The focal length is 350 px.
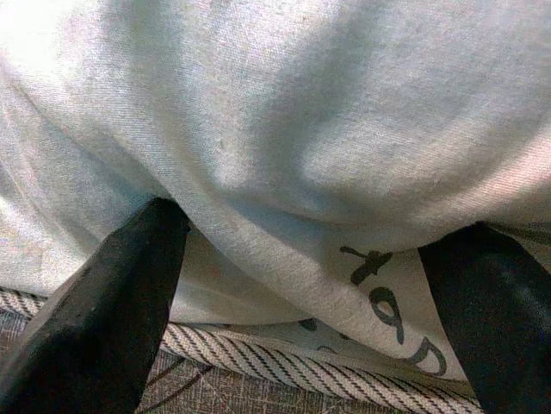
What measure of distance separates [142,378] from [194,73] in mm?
61

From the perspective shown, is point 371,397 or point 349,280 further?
point 371,397

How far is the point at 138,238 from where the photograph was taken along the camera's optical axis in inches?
2.87

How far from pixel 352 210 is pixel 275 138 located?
0.021 metres

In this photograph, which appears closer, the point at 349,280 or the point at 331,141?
the point at 331,141

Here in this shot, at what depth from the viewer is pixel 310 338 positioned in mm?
129

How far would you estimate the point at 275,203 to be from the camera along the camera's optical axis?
73mm

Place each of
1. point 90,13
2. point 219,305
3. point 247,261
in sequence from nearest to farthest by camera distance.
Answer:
point 90,13, point 247,261, point 219,305

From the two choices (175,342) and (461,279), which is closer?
(461,279)

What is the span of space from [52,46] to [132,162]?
2.5 cm

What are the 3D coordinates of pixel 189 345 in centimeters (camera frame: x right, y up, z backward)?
(-2.9, -4.7, -12.0)

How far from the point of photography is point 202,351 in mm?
119

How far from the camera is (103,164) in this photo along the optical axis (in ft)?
0.278

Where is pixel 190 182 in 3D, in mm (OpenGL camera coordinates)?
(-17, 5, -72)

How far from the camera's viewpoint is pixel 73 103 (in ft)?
0.221

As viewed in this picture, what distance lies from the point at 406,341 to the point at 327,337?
3.2 centimetres

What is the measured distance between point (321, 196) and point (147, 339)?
47mm

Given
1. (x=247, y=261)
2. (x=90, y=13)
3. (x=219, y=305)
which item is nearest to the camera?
(x=90, y=13)

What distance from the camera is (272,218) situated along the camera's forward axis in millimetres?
80

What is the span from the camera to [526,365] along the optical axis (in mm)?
60

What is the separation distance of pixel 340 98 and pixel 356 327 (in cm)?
7.0

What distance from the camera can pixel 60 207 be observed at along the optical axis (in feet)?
0.310

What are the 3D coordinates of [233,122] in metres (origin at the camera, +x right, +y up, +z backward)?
(-0.008, 0.015, -0.062)
